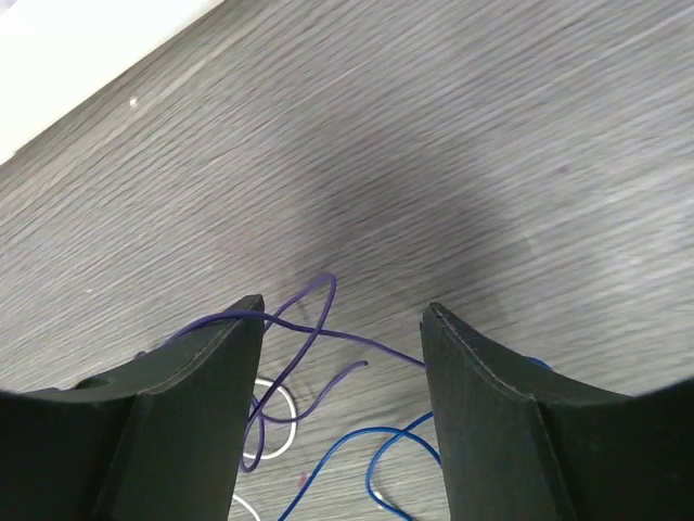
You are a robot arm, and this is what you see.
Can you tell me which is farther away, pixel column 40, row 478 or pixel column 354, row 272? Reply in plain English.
The more distant is pixel column 354, row 272.

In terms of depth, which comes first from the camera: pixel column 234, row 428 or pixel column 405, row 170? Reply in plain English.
Looks like pixel column 234, row 428.

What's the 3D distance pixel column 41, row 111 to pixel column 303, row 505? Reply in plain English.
Estimated: 7.5 in.

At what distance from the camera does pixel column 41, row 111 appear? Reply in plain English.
The camera is 5.7 in from pixel column 41, row 111.

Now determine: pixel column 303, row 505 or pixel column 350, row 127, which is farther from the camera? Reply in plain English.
Pixel column 303, row 505 sits farther back.

